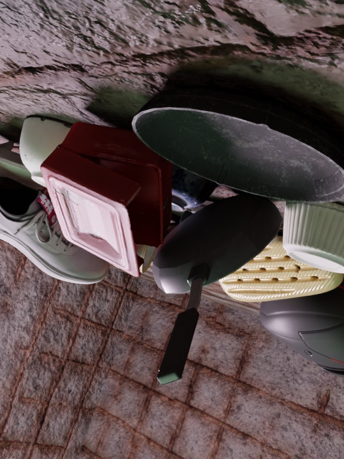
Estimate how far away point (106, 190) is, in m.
0.641
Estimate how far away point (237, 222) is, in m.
0.847
